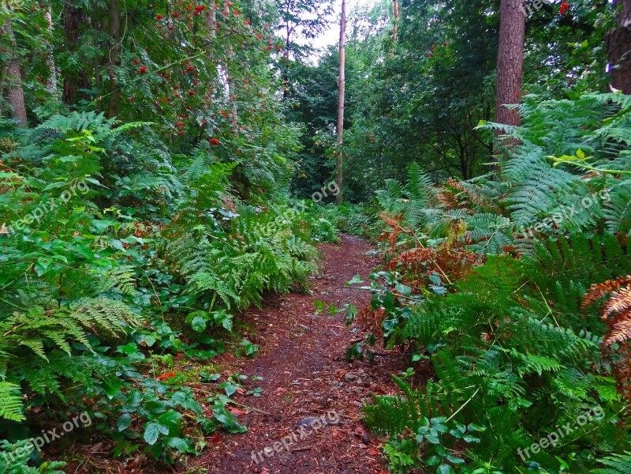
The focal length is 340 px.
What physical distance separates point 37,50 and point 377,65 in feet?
30.1

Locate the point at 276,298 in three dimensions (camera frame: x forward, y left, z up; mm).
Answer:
(3867, 442, -691)

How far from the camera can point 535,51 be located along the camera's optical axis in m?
7.31

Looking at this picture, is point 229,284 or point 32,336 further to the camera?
point 229,284

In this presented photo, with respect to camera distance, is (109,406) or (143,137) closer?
(109,406)

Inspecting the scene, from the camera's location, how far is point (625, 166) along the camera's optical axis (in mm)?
2250

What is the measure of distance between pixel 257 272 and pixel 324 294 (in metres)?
1.32

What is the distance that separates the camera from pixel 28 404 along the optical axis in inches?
57.6

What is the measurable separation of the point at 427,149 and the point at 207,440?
10.7 metres

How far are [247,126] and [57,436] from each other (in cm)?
709

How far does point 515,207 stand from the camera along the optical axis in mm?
2580

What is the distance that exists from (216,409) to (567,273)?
2.08m

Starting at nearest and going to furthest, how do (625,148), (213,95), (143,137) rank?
(625,148), (143,137), (213,95)

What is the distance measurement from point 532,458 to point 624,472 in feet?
0.95

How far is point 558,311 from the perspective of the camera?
5.82 feet

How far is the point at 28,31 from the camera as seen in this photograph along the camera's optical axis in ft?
17.5

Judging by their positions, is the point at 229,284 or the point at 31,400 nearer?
the point at 31,400

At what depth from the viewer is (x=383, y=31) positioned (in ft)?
55.8

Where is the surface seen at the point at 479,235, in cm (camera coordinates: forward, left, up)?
(277, -133, 2)

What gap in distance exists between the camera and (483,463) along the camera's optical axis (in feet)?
4.55

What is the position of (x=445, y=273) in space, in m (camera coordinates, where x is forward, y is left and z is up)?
(2.70, -1.02, -0.29)

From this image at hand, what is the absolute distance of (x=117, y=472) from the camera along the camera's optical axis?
1.48 meters

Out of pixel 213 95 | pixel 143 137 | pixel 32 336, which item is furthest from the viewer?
pixel 213 95
